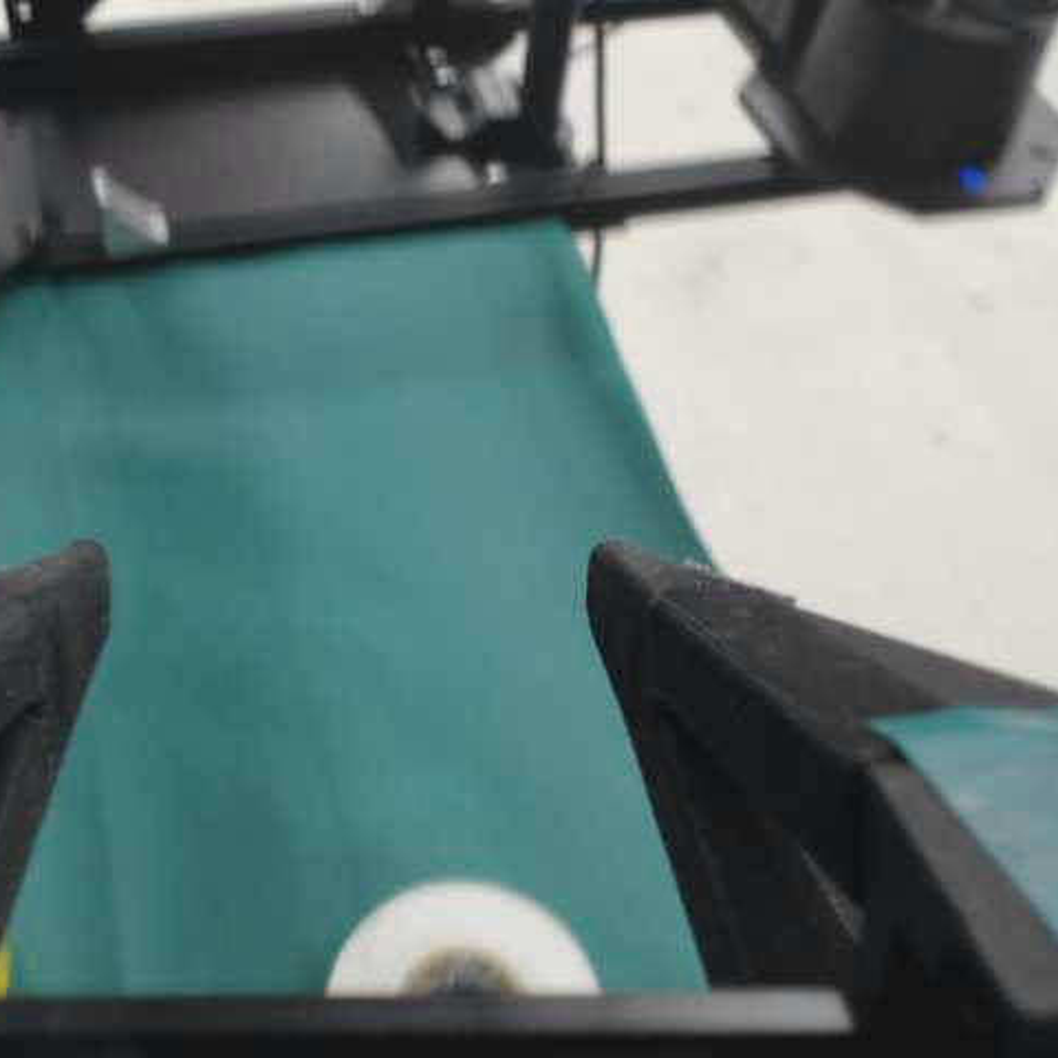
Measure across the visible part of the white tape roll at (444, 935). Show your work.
Actual span ≈ 6.3 cm
Opposite edges: (348, 939), (573, 937)
Span in pixels = √((573 - 348)² + (939 - 937)²) = 225 px
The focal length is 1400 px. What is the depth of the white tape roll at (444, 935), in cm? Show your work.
Depth = focal length × actual span / span in pixels = 1400 × 6.3 / 225 = 39.2 cm
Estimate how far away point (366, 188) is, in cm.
67.4
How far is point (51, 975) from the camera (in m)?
0.403
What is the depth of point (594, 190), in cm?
65.5
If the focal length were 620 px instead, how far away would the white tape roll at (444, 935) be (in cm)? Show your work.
Depth = focal length × actual span / span in pixels = 620 × 6.3 / 225 = 17.4 cm
